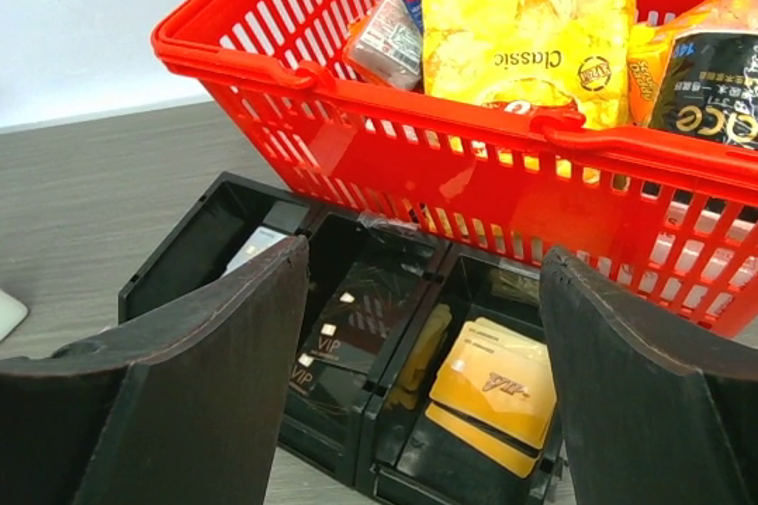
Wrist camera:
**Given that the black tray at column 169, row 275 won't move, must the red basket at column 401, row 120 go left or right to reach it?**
left

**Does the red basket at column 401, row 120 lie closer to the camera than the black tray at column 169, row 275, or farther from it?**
closer

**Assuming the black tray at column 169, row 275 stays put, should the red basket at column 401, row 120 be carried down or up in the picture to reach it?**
down

